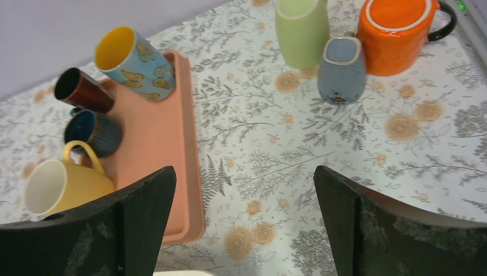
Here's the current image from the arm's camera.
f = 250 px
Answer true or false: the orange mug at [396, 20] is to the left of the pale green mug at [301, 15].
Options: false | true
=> false
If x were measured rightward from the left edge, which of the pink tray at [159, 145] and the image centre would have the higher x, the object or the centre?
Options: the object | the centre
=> the centre
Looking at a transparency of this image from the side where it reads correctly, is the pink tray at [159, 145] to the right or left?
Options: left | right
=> left
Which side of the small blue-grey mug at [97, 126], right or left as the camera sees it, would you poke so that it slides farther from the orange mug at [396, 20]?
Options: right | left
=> right
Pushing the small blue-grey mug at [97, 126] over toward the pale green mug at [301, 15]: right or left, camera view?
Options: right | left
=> right
